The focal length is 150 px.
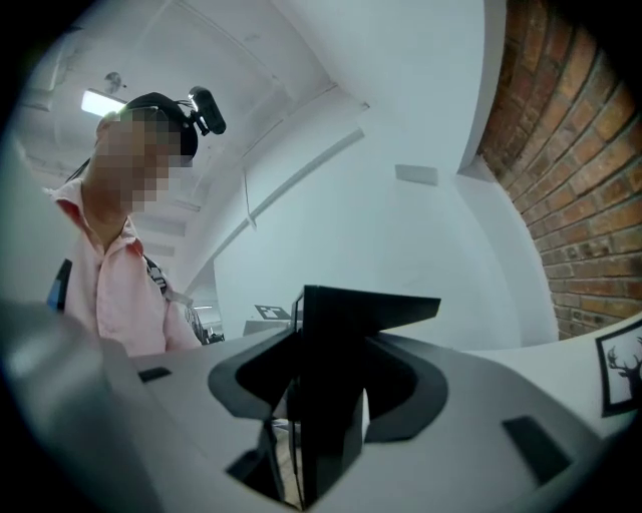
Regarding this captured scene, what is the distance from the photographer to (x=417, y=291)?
67.9cm

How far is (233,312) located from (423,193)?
194.2 cm

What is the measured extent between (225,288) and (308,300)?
6.266ft

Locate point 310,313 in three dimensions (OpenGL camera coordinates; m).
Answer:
(-0.008, -0.034, -0.081)

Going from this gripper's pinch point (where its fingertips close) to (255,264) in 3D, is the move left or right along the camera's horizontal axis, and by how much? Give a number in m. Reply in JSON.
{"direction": "left", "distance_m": 0.633}

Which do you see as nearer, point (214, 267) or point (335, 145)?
point (335, 145)

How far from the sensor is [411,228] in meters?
0.738

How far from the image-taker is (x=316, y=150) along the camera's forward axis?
3.521 feet

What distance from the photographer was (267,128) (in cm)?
146.6

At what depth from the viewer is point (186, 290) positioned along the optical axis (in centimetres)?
226.4

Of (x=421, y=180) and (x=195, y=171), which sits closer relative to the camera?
(x=421, y=180)

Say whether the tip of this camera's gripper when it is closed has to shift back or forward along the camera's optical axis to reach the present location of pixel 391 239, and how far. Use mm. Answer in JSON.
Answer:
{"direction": "forward", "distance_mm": 677}

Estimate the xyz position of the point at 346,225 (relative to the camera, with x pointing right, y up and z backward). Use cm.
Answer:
(13.3, 16.8, -92.7)

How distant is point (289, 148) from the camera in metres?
1.242

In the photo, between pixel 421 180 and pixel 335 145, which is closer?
pixel 421 180

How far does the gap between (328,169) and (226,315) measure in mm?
1839

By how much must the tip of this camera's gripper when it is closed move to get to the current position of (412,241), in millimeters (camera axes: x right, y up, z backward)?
(465, 110, -620)

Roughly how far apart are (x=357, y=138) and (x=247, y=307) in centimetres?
172.8

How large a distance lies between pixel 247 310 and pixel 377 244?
50.44 inches

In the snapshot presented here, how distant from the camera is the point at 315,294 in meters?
0.081

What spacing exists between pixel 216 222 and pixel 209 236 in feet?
0.868

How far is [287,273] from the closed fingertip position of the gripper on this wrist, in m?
1.040

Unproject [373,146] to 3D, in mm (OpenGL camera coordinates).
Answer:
(337, 741, -901)

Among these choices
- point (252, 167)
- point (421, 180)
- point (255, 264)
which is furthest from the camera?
point (252, 167)

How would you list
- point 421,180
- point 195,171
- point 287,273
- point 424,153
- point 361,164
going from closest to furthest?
point 424,153
point 421,180
point 361,164
point 287,273
point 195,171

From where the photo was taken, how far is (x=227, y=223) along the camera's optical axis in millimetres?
1615

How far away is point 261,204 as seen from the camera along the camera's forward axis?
1.319 meters
